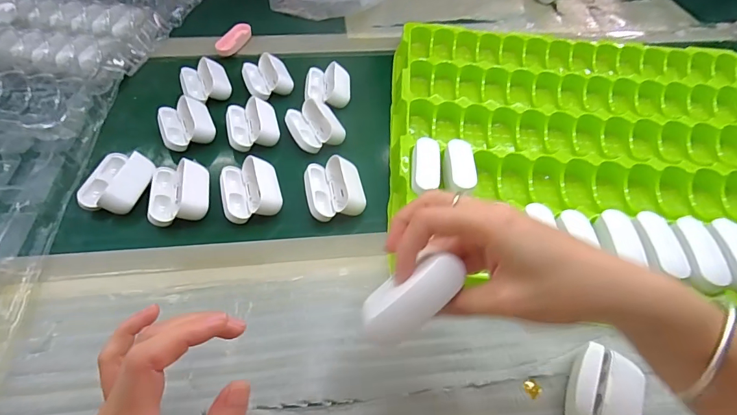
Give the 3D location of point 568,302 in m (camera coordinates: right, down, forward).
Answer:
(0.100, 0.048, 0.207)

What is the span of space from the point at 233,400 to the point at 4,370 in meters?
0.215

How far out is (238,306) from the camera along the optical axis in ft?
1.032

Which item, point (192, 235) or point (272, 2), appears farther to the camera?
point (272, 2)

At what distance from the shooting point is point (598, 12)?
0.673 meters

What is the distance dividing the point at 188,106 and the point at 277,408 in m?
0.324

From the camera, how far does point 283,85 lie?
0.487 metres

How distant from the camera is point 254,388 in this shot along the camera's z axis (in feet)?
0.911

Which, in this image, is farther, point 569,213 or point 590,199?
point 590,199

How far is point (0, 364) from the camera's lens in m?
0.270

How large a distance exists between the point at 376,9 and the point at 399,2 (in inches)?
1.64

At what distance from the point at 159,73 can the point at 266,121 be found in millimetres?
239

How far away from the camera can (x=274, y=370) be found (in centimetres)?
28.7

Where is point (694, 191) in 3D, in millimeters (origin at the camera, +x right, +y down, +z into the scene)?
(322, -15, 415)

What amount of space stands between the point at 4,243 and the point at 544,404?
43.7 centimetres

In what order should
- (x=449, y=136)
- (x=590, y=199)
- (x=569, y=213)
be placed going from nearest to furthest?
(x=569, y=213) → (x=590, y=199) → (x=449, y=136)

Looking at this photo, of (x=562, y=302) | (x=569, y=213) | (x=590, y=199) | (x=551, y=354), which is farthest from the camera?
(x=590, y=199)

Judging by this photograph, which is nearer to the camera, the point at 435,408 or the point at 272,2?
the point at 435,408

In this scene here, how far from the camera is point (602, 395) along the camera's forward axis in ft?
0.899

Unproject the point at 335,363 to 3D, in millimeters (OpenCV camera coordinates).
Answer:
(-25, 114, 293)

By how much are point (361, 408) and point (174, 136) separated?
330mm

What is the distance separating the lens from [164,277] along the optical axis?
330mm

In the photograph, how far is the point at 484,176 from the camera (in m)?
0.428
